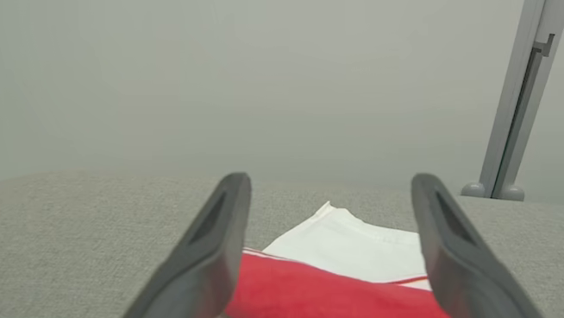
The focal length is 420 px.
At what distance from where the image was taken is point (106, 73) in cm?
76.1

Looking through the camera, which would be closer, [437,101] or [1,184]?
[1,184]

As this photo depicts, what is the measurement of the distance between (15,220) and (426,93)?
1.835ft

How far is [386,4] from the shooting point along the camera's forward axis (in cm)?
62.0

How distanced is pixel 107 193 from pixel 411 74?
1.529 ft

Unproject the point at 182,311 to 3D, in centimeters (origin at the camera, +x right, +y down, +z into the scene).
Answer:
(-1.6, 2.4, 6.9)

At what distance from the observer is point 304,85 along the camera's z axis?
701 mm

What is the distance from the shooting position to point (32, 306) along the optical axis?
0.29 m

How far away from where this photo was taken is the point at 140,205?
1.369 feet

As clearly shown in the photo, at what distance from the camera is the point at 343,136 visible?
726 mm

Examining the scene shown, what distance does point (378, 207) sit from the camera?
40.9 cm

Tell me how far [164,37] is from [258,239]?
0.48 metres

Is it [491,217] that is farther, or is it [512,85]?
[512,85]

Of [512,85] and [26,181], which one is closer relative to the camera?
[26,181]

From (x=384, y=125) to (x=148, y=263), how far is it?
0.48m

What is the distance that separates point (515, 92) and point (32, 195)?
0.67 metres

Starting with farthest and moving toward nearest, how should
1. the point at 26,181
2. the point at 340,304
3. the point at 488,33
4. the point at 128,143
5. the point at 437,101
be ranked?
1. the point at 128,143
2. the point at 437,101
3. the point at 488,33
4. the point at 26,181
5. the point at 340,304

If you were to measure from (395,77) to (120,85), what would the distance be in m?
0.47

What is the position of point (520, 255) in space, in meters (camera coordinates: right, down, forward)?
(0.196, 0.080, 0.325)

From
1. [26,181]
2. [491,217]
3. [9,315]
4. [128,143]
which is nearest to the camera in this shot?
[9,315]

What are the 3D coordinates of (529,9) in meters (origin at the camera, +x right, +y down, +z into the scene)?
(0.367, -0.224, 0.584)

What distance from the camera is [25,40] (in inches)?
29.98

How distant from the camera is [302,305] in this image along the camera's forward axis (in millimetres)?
234
